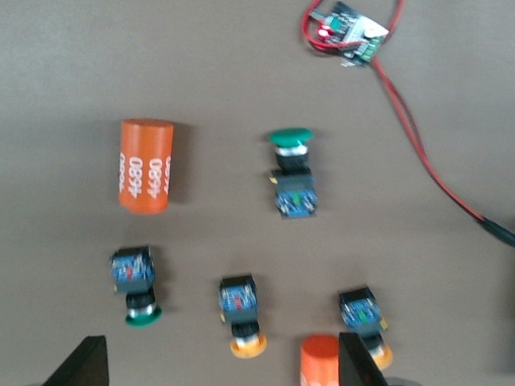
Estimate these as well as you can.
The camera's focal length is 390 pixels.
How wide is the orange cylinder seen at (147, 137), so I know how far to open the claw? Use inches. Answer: 1.7in
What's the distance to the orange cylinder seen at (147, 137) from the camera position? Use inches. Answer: 13.5in
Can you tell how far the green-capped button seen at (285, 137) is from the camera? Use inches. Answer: 13.6in
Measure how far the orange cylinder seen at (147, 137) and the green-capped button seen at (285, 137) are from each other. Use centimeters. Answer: 12.2cm
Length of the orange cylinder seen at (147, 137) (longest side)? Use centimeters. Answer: 8.5cm
